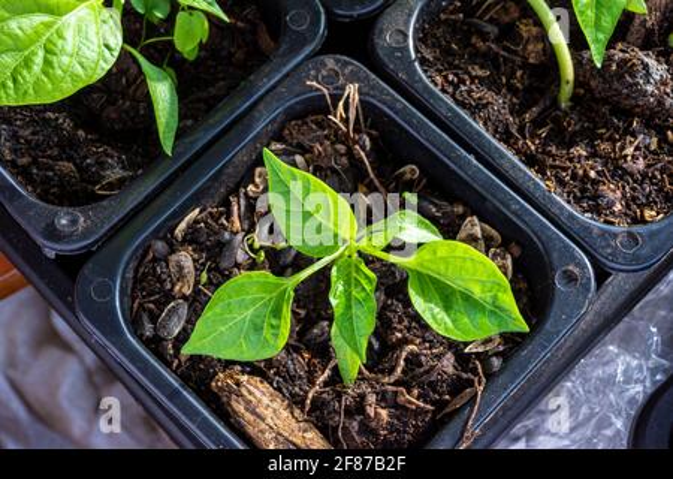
For this photo, is the pepper seedling located at (341, 246) or the point at (268, 35) closer to the camera?
The pepper seedling located at (341, 246)
what is distance of the point at (337, 406) to the camera
No need to be exact.
Around 336 mm
How far is the green leaf located at (461, 292) to the dried twig located at (473, 413)? No need to be exact.
Around 29 mm
How far apart are the pepper seedling located at (341, 246) and the black plastic seedling tray located at (403, 138) in real space, point to point? No need to be exact.
Around 41 mm
What's the depth to the black plastic seedling tray located at (403, 138)? No need to be exact.
Around 349 mm
